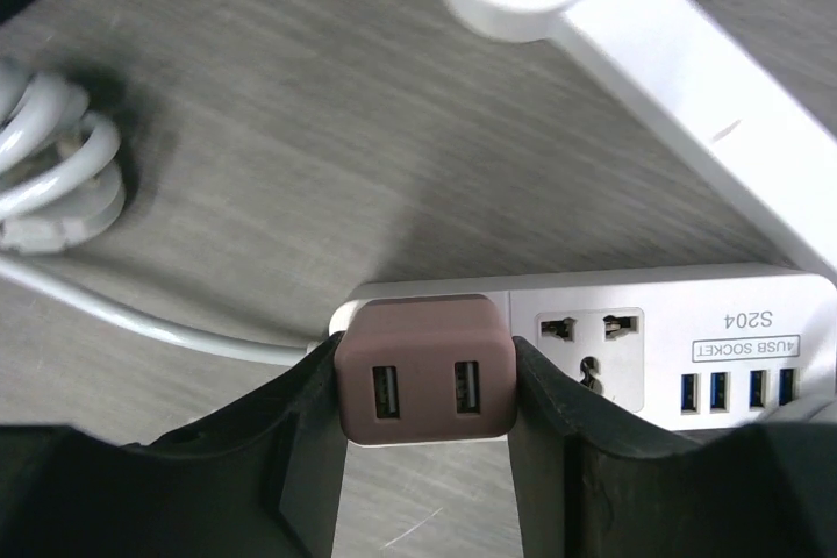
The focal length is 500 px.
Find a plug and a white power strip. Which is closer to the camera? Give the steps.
Plug: pixel (423, 359), depth ≈ 11.2 cm
White power strip: pixel (701, 342), depth ≈ 16.0 cm
Compare the depths: 11.2 < 16.0
Closer: plug
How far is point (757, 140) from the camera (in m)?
0.160
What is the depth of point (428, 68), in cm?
17.3
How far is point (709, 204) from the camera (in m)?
0.180
